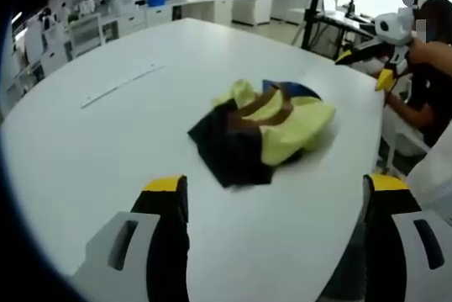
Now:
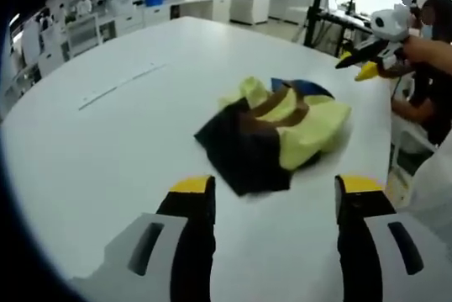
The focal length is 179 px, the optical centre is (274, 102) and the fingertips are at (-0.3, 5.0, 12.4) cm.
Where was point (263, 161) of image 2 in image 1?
[246, 157]
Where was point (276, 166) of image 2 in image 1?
[259, 162]
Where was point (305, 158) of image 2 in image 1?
[286, 155]
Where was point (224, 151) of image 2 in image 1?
[213, 148]
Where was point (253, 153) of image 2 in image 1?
[238, 150]
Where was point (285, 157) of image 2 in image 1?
[266, 154]
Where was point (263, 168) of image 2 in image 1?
[246, 164]
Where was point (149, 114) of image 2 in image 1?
[148, 113]
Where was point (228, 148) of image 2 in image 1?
[217, 144]
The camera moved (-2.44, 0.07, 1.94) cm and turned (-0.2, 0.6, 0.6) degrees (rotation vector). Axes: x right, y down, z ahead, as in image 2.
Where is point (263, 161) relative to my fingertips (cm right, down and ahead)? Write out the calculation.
Same point in image 1: (246, 157)
Lens distortion: small
With the camera's turn undone = (246, 157) rotated by (0.2, -0.6, -0.6) degrees = (245, 157)
Shift in x = 245 - 263 = -18 px
Pixels from centre = 245 - 274 = -29 px
Depth = (focal length * move right - pixels from centre * move ahead) / shift = (179 * (-2.44) - (-29) * 1.94) / (-18) = (-436.76 - (-56.26)) / (-18) = -380.5 / (-18) = 21.1 cm
Right of the camera ~ -1.4 cm
Down from the camera ~ 7.3 cm
Offset = (right, down, depth) - fingertips = (-1.4, 7.3, 21.1) - (-0.3, 5.0, 12.4) = (-1.1, 2.3, 8.7) cm
Between the fingers? no
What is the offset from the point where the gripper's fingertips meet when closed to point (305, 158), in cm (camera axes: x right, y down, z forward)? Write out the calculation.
Same point in image 1: (286, 155)
Lens distortion: small
With the camera's turn undone = (286, 155) rotated by (0.2, -0.6, -0.6) degrees = (285, 154)
Shift in x = 285 - 305 = -20 px
Pixels from centre = 285 - 274 = 11 px
Depth = (focal length * move right - pixels from centre * move ahead) / shift = (179 * (-2.44) - 11 * 1.94) / (-20) = (-436.76 - 21.34) / (-20) = -458.1 / (-20) = 22.9 cm
Right of the camera ~ 4.1 cm
Down from the camera ~ 7.5 cm
Offset = (right, down, depth) - fingertips = (4.1, 7.5, 22.9) - (-0.3, 5.0, 12.4) = (4.4, 2.5, 10.5) cm
Between the fingers? no
